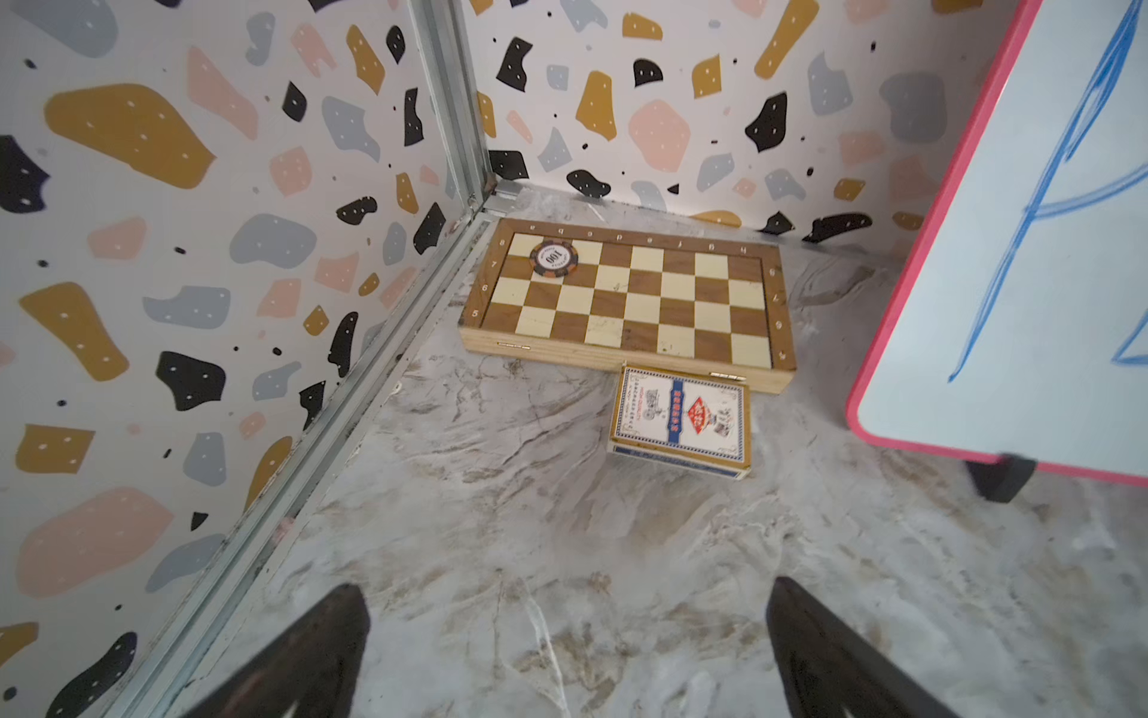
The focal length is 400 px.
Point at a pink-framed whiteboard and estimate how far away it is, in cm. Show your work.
Pixel: (978, 260)
Edge pixels: (997, 55), (997, 459)
Apparent size = 459 - 55 = 404 px
True size ≈ 19.8 cm
Depth = focal length * true size / apparent size = 400 * 19.8 / 404 = 19.6 cm
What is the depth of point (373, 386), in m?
0.346
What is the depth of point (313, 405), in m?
0.348
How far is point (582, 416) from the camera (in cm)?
28.9
